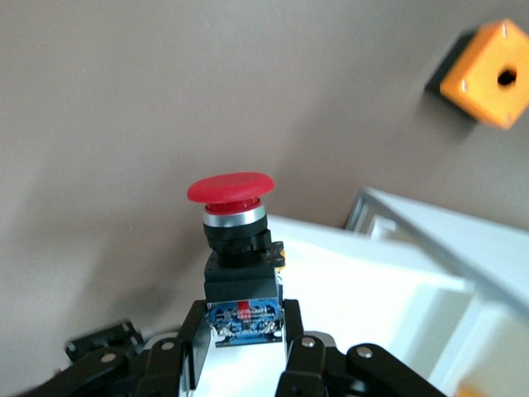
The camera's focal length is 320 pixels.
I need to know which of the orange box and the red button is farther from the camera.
the orange box

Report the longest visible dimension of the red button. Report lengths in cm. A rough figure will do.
4cm

